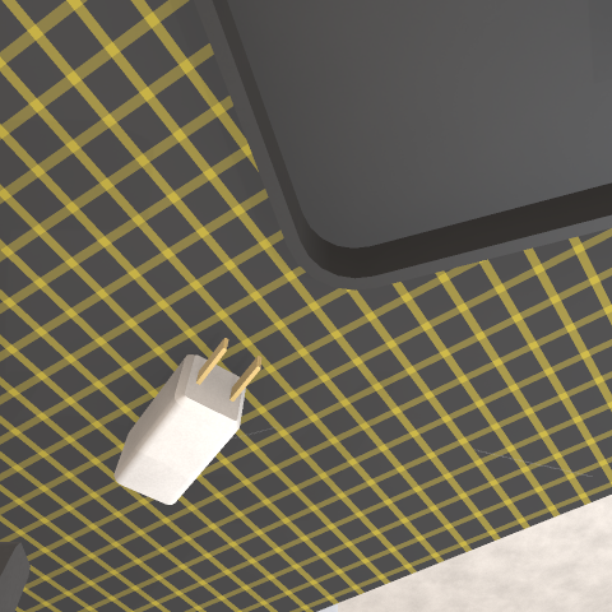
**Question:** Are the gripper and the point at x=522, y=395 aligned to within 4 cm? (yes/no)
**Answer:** no

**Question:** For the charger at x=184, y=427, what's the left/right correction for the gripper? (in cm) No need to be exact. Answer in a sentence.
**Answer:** The lateral move that lines the hand up with the charger at x=184, y=427 is 5 cm left.

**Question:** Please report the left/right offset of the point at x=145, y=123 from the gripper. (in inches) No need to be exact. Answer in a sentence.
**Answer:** The horizontal offset in the image from the tool tip to the point at x=145, y=123 is 2 in left.

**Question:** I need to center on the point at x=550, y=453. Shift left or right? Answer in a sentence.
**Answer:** The side of the gripper that the point at x=550, y=453 is on is the right.

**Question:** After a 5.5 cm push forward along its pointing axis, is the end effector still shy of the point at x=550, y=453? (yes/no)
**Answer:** yes

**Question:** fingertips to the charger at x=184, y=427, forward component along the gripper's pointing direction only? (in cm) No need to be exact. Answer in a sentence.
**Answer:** Ignoring sideways offset, the charger at x=184, y=427 is ahead of the fingertips along the gripper's axis by 9 cm.

